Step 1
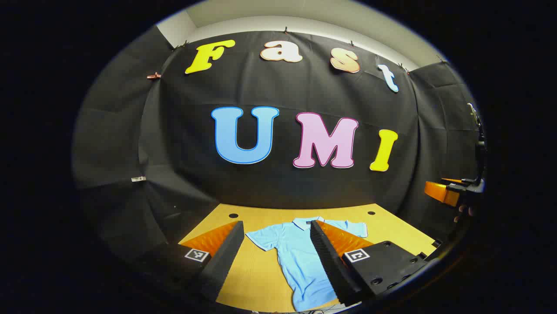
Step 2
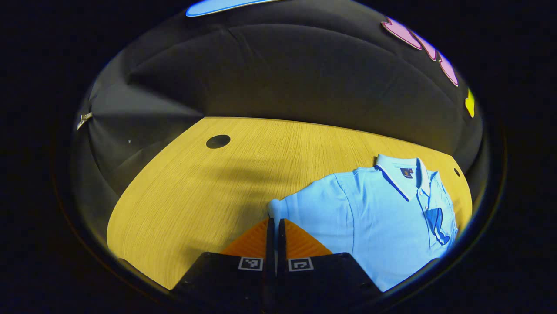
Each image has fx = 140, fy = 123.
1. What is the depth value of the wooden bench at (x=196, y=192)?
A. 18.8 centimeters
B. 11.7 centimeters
A. 18.8 centimeters
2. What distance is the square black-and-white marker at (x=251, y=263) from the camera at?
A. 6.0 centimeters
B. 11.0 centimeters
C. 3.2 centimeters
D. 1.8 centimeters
A. 6.0 centimeters
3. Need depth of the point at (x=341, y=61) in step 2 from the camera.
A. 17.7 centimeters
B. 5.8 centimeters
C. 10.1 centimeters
A. 17.7 centimeters
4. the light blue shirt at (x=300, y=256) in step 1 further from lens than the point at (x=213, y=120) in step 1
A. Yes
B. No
B. No
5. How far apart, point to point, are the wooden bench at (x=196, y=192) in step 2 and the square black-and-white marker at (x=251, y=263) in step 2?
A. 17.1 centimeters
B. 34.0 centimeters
A. 17.1 centimeters
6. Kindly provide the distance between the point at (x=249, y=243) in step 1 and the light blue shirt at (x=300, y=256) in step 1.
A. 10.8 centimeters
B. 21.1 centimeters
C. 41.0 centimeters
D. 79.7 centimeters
B. 21.1 centimeters
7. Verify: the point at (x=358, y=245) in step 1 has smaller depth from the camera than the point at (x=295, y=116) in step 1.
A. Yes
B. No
A. Yes
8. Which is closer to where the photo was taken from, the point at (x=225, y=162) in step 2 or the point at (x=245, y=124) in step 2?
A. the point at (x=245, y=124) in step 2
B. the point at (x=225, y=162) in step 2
B. the point at (x=225, y=162) in step 2
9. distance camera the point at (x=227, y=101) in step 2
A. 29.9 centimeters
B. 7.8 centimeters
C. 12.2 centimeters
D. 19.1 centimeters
A. 29.9 centimeters
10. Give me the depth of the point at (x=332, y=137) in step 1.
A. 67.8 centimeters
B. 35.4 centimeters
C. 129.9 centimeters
A. 67.8 centimeters
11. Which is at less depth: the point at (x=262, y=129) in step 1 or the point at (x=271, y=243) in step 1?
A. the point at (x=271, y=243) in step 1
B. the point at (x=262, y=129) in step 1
A. the point at (x=271, y=243) in step 1
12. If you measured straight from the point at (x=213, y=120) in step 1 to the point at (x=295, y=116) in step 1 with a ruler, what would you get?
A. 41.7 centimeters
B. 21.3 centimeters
A. 41.7 centimeters
